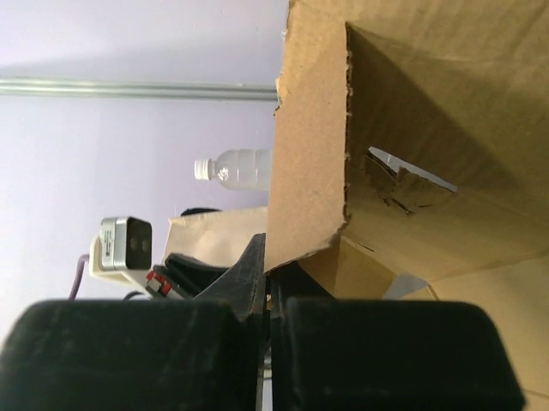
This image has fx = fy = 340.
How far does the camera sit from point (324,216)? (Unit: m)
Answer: 0.081 meters
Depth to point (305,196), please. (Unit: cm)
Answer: 9.0 centimeters
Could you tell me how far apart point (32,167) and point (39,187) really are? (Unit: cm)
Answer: 5.3 centimeters
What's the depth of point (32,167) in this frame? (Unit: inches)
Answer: 30.2 inches
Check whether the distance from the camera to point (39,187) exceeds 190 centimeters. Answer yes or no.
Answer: No
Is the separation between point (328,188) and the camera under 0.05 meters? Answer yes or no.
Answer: No
